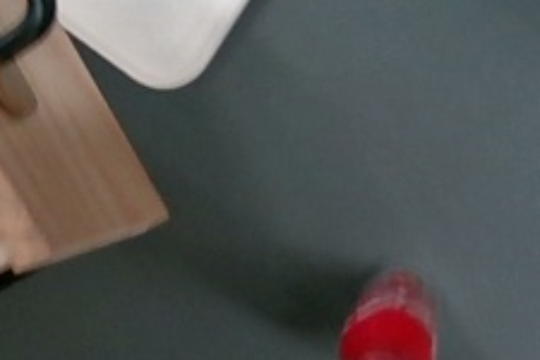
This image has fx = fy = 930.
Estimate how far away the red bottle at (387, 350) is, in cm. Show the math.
Actual size: about 5.1 cm
Endpoints: (339, 350), (435, 350)
Apparent size = 435 - 339 = 96 px
Depth = focal length * actual size / apparent size = 930 * 5.1 / 96 = 49.4 cm
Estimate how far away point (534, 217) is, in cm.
58.3
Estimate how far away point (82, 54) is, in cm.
60.0
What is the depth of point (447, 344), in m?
0.609
